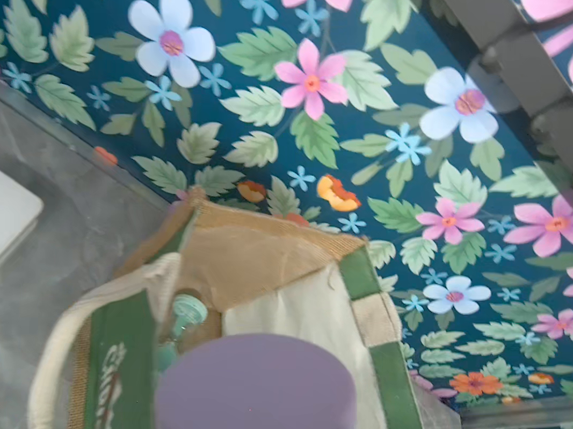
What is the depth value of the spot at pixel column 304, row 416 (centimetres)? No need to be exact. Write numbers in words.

seven centimetres

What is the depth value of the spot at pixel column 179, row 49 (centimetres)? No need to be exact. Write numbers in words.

thirty-eight centimetres

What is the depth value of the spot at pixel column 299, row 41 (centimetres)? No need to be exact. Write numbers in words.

thirty-five centimetres

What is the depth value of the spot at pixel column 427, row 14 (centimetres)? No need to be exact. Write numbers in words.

thirty-three centimetres

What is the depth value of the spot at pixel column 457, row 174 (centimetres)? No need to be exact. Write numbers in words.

forty-two centimetres

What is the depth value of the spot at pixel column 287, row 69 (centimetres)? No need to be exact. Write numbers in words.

thirty-seven centimetres

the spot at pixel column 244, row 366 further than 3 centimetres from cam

yes

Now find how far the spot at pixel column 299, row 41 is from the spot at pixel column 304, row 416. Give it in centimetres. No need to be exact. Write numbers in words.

thirty-four centimetres

